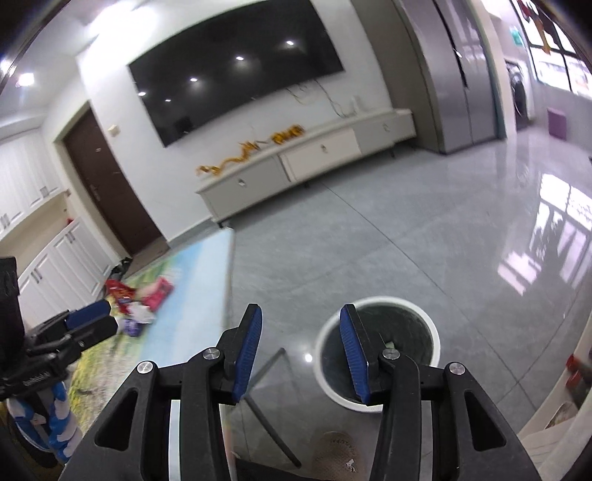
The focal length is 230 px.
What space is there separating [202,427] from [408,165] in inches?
72.13

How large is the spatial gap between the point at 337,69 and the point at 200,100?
110.4cm

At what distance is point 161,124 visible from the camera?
4.278 feet

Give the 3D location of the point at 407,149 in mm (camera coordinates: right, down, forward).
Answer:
(963, -930, 1753)

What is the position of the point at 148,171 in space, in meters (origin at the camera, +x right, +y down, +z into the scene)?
(-1.285, -0.678, 1.526)

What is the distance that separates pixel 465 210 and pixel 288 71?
155.1cm

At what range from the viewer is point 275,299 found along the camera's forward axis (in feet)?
3.196

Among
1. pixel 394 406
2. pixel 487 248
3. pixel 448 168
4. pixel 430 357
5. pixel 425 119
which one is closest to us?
pixel 394 406

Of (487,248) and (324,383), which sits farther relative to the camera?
(487,248)

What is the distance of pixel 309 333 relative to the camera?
0.776 metres

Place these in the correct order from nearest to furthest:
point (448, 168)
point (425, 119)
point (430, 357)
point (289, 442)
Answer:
point (430, 357), point (289, 442), point (448, 168), point (425, 119)

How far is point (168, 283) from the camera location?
0.427 metres

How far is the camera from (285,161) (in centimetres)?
153.2

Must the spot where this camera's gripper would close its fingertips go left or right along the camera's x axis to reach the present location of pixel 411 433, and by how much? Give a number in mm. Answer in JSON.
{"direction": "right", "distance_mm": 28}

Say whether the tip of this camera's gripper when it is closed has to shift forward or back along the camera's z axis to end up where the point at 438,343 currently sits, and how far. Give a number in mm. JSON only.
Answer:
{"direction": "forward", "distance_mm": 207}

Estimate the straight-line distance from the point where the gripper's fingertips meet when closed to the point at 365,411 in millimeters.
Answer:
300

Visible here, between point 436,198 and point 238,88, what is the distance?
1547mm

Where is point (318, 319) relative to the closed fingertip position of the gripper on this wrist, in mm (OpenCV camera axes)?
(63, 211, 683)

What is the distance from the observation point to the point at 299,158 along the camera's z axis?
5.069 feet

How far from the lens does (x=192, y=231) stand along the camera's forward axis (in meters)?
1.909

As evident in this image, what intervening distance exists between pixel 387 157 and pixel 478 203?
99.8 cm

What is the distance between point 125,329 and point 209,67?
176.2 centimetres

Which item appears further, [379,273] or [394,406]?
[379,273]

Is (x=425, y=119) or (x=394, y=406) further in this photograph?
(x=425, y=119)

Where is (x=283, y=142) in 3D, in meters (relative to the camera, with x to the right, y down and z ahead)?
(-0.129, -0.819, 1.567)

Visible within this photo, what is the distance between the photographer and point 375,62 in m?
1.436

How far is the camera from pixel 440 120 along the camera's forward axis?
49.71 inches
